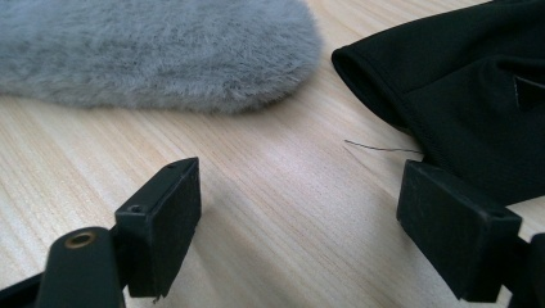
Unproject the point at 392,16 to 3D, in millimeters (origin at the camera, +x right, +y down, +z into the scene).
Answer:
(69, -79, 160)

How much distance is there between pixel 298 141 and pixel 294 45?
0.04 metres

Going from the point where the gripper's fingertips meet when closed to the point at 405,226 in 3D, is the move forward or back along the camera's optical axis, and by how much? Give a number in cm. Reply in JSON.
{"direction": "back", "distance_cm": 1.9}

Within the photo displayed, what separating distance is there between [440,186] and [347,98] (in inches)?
2.75

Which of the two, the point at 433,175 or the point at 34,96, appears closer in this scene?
the point at 433,175

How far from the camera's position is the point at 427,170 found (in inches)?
3.14

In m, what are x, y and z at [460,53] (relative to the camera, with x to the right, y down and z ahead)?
(0.084, -0.045, 0.124)

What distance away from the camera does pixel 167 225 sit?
0.07 metres

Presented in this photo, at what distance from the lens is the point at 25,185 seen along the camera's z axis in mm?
112

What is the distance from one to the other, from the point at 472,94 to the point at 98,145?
160 millimetres

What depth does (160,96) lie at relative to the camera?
4.73 inches

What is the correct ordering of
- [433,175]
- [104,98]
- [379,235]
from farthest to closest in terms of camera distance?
[104,98] → [379,235] → [433,175]

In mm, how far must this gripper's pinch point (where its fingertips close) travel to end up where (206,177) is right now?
36

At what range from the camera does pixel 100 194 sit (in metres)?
0.11

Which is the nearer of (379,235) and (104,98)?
(379,235)

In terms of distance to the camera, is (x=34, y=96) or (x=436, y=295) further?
(x=34, y=96)

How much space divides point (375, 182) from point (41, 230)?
5.07 inches

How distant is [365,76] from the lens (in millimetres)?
129

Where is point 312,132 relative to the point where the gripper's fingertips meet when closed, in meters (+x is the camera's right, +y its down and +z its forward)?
(0.009, -0.016, 0.010)

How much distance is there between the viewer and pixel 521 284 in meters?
0.06

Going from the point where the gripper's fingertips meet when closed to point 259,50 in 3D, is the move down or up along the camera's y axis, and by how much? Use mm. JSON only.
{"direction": "up", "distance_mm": 49}

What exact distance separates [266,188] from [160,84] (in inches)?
2.43

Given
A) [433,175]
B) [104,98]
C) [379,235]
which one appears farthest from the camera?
[104,98]

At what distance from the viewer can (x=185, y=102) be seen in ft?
0.40

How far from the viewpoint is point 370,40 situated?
0.422 feet

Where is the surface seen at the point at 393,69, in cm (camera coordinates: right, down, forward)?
(5.3, -3.6, 12.1)

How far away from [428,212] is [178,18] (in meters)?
0.11
